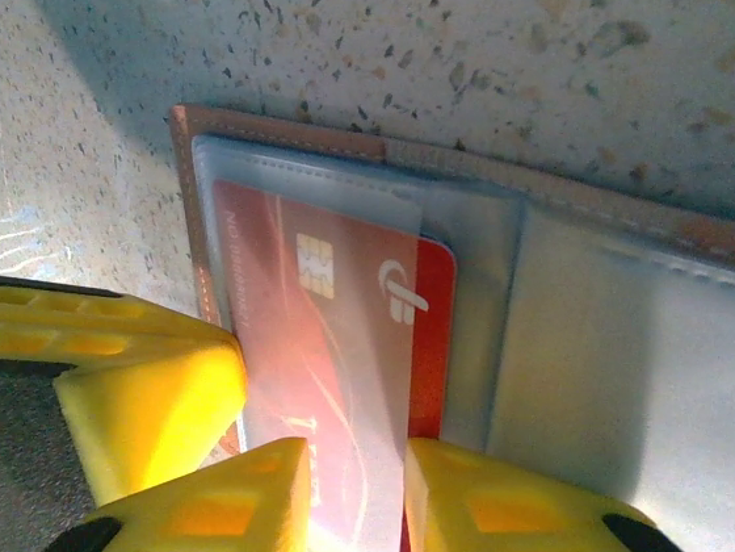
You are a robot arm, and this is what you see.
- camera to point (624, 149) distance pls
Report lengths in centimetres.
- About 6.2 cm.
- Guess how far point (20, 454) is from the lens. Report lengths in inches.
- 3.1 in from the camera.
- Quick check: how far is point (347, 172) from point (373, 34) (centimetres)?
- Roughly 2.1 cm.
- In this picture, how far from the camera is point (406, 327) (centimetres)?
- Looks like 8.2 cm.
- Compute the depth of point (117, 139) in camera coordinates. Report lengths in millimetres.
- I'd say 149 mm.
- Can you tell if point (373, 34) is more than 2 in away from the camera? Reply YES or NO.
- YES.
